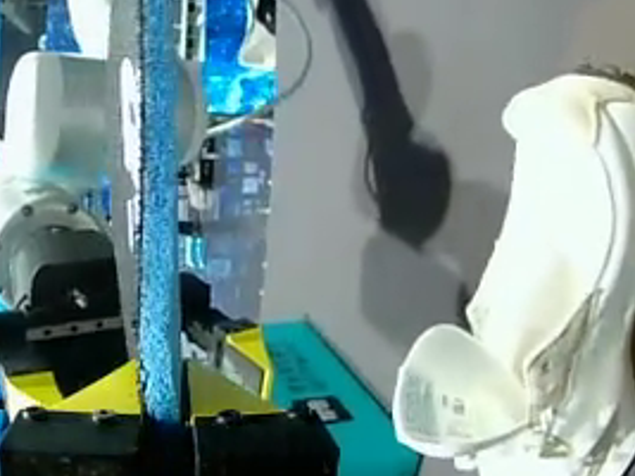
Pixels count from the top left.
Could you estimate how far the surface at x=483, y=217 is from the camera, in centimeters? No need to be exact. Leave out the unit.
41
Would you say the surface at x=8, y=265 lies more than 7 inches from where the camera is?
Yes.
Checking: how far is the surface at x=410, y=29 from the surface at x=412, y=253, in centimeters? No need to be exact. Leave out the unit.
23
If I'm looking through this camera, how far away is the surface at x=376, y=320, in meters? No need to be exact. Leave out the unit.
0.58
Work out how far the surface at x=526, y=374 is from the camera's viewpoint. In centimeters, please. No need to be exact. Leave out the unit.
21
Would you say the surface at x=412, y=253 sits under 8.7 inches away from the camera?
No.
